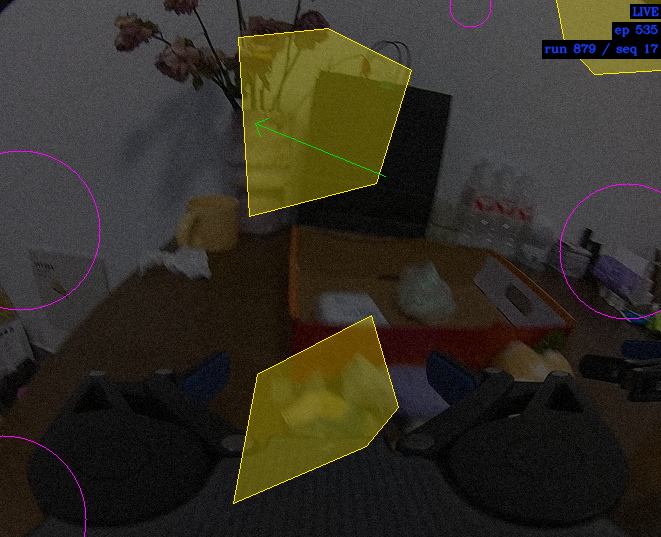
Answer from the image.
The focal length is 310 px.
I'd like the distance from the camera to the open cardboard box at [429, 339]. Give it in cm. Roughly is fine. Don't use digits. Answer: twenty-five centimetres
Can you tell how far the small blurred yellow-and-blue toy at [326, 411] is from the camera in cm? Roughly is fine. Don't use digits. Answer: twenty-one centimetres
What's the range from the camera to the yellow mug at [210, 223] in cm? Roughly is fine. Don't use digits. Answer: forty-seven centimetres
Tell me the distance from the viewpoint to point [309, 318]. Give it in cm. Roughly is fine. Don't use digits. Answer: thirty-six centimetres
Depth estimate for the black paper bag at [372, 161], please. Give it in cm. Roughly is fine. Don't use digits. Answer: fifty-three centimetres
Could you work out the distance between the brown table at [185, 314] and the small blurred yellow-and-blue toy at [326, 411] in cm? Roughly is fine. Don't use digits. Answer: twenty-one centimetres
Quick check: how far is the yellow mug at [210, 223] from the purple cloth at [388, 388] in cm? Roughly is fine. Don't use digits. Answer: thirty-nine centimetres
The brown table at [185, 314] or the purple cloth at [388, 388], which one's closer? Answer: the purple cloth
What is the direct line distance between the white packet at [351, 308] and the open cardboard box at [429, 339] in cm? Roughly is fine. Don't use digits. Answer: nine centimetres
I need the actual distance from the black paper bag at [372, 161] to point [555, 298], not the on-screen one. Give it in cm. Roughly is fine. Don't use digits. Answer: forty-seven centimetres
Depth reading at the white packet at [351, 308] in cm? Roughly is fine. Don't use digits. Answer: thirty-one centimetres
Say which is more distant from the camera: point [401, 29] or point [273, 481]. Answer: point [401, 29]
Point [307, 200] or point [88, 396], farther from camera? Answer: point [307, 200]
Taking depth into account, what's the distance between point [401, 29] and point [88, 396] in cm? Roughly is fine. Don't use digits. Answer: seventy-five centimetres
